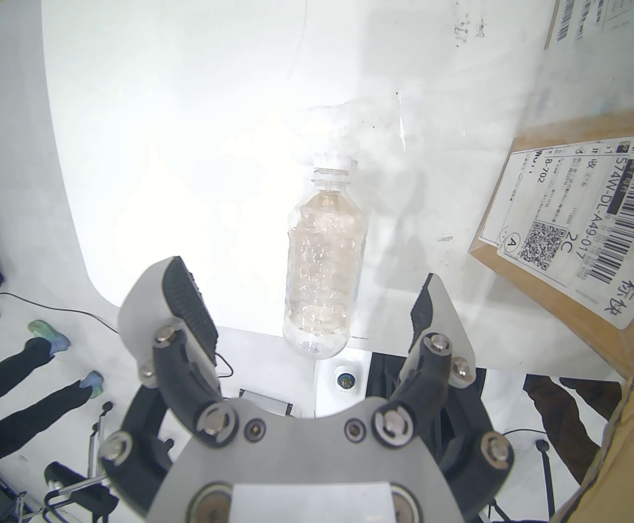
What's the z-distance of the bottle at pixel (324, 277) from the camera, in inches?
8.1 in

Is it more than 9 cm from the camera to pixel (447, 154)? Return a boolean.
true

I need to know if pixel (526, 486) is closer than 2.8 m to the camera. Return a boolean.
true

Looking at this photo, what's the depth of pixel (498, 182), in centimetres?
20.0 cm

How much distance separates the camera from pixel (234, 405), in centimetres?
6.2 cm

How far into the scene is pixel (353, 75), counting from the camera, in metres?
0.188 m

